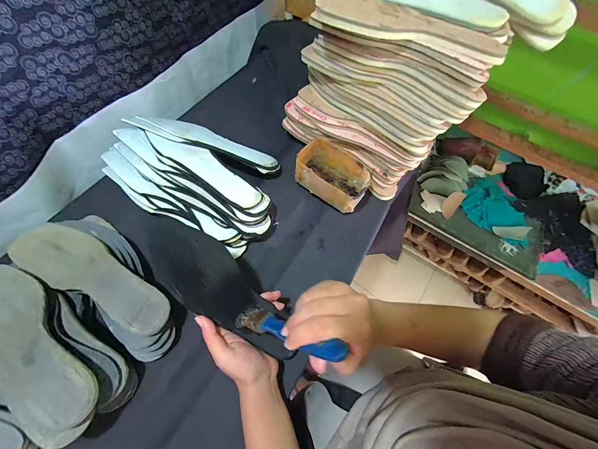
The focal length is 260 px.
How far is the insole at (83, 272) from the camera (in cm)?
34.1
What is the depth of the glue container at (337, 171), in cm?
45.1
